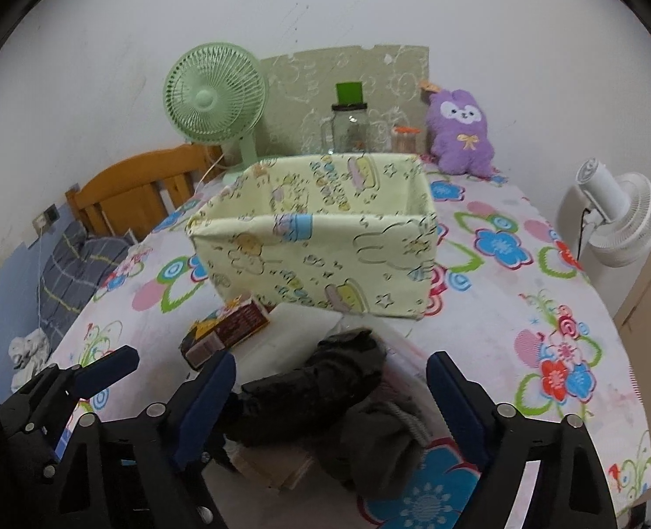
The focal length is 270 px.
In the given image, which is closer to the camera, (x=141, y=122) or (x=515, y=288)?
(x=515, y=288)

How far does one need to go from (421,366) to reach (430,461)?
0.07m

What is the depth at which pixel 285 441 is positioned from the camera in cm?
11.9

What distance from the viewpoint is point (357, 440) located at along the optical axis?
110 millimetres

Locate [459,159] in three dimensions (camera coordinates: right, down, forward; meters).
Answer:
(0.260, -0.211, 0.455)

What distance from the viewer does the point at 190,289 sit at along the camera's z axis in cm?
29.3

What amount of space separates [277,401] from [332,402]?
0.087 ft

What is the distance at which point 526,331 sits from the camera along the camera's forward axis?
185 mm

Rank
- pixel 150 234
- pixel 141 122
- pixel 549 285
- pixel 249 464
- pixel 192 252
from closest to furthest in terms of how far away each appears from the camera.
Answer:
pixel 249 464 → pixel 549 285 → pixel 192 252 → pixel 150 234 → pixel 141 122

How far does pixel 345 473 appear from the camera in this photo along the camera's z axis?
109 mm

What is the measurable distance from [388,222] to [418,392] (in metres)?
0.11

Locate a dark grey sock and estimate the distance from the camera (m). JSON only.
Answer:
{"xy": [376, 454], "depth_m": 0.105}

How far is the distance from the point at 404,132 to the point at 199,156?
0.54m

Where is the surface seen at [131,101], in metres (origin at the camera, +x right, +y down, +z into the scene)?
(-0.627, -0.542, 0.584)

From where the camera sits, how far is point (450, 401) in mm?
80

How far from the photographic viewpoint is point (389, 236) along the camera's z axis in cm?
17.0

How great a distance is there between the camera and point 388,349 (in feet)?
0.57

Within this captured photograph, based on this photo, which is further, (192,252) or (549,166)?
(549,166)

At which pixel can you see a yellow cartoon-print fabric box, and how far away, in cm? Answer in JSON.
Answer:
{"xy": [319, 245], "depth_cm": 18.8}
